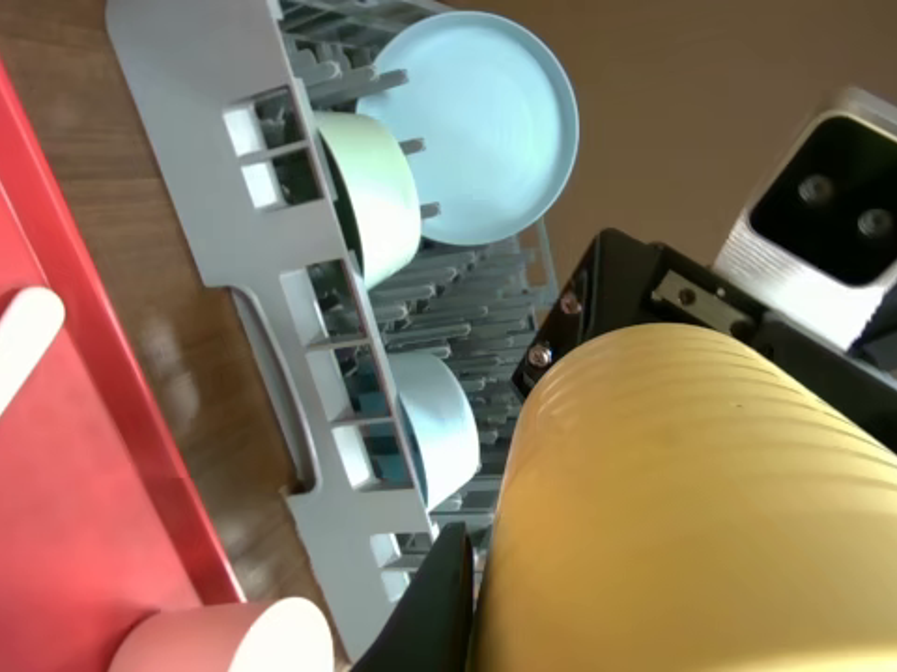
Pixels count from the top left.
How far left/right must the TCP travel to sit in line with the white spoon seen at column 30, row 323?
0.199m to the left
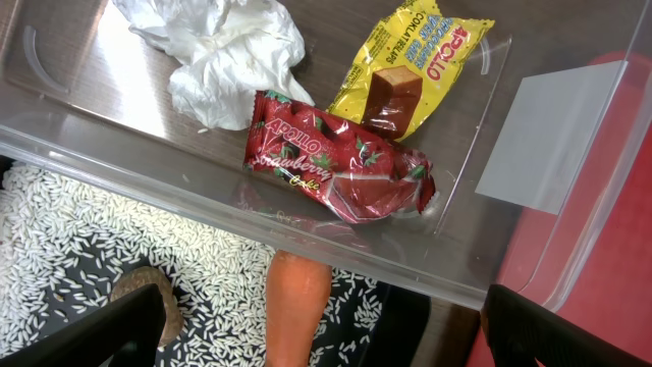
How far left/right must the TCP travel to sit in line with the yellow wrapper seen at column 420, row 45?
0.054m to the right
